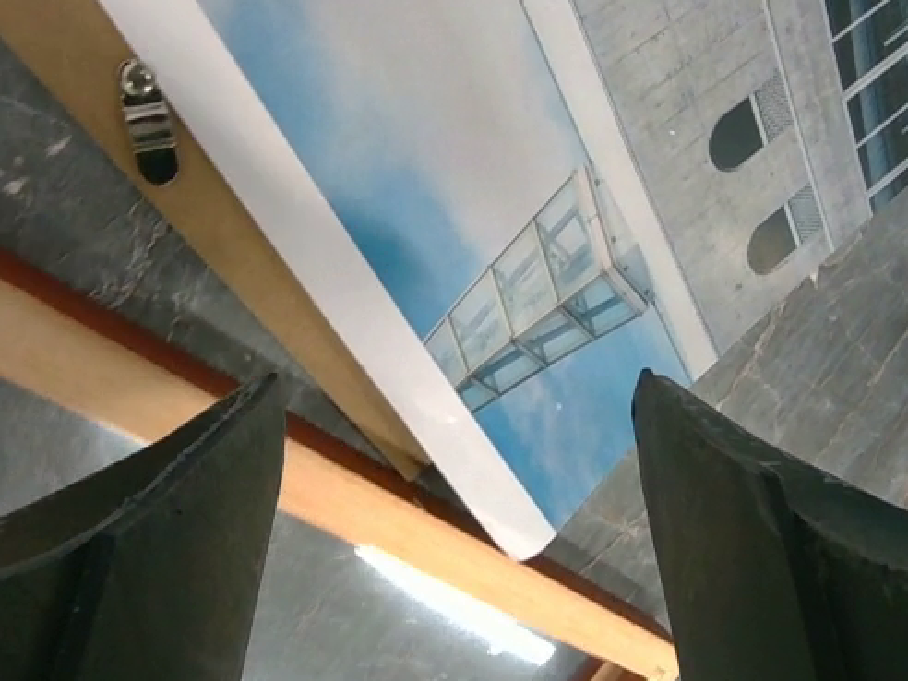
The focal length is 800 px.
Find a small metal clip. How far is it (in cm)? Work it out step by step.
Pixel: (150, 122)
Edge pixels: (134, 58), (164, 183)
Apparent span = sqrt((164 - 134)^2 + (183 - 58)^2) = 129 px
Actual span ≈ 2.4 cm
Depth = focal length * actual span / apparent span = 800 * 2.4 / 129 = 14.9 cm
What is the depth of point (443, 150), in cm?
18.1
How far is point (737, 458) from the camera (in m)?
0.102
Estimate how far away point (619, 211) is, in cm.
21.1
